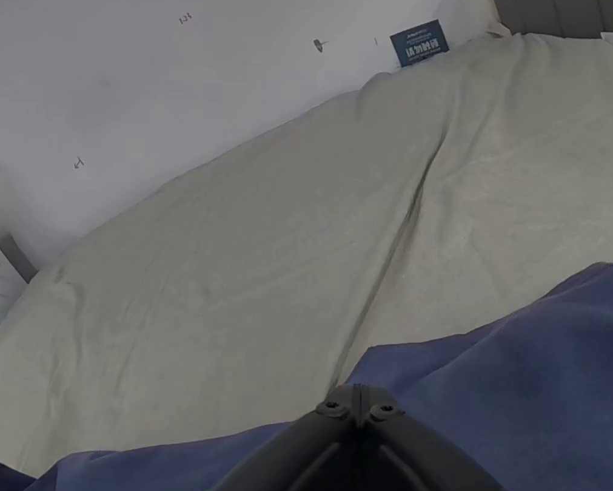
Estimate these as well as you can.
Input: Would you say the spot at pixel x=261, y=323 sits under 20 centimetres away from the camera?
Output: No.
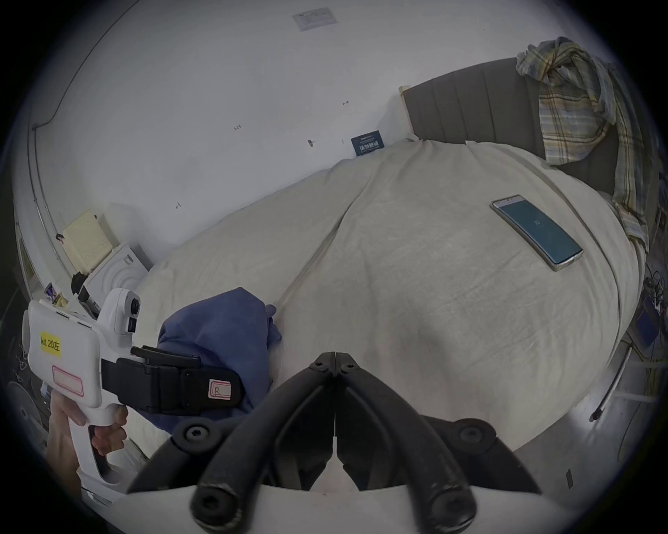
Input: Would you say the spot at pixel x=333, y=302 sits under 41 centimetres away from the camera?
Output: Yes.
